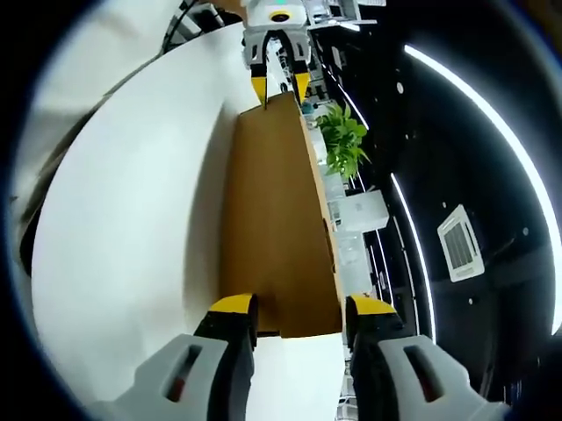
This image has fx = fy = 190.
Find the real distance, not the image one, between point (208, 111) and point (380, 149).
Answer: Approximately 16.5 ft
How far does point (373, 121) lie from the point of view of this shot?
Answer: Approximately 13.6 ft
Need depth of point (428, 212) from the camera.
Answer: Approximately 9.2 ft
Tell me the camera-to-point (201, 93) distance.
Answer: Approximately 0.5 ft
